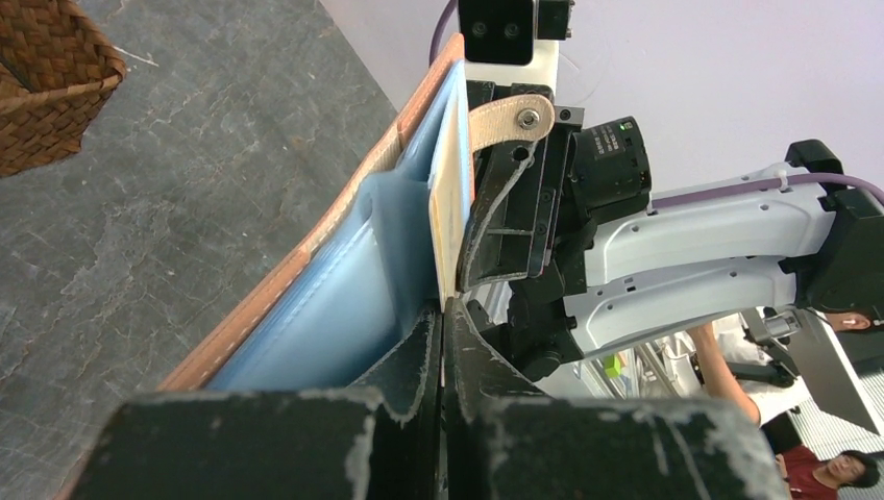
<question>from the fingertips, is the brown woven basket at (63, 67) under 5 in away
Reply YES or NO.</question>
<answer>NO.</answer>
